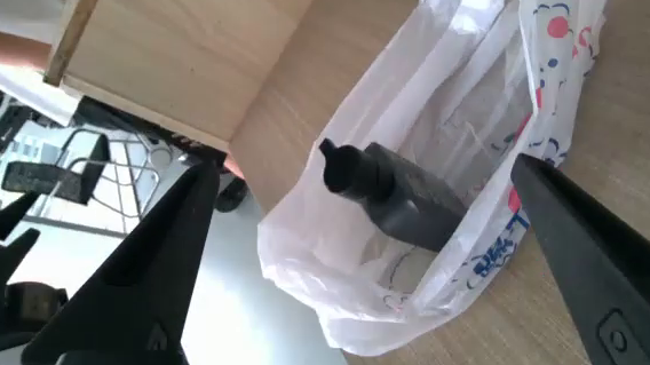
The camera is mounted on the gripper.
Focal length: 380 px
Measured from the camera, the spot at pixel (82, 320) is 7 cm away.
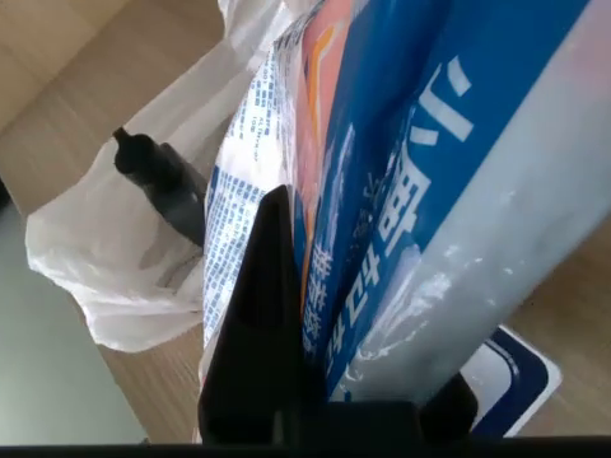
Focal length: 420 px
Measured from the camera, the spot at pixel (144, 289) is 31 cm away.
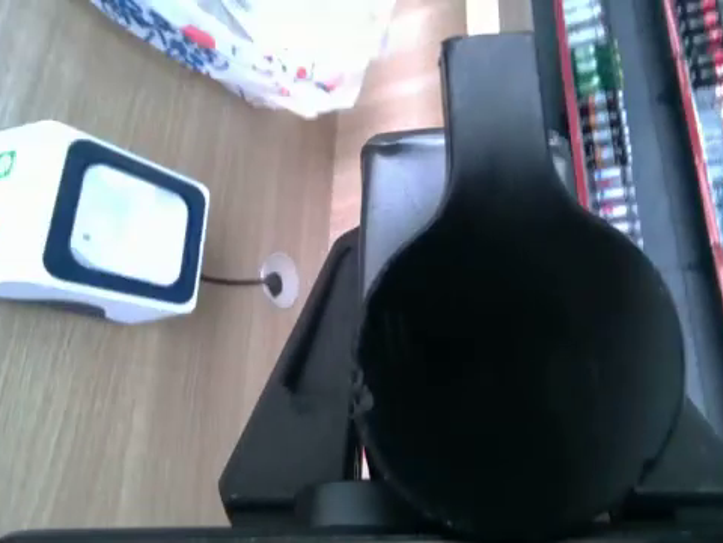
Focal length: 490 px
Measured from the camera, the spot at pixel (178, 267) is 34 cm away.
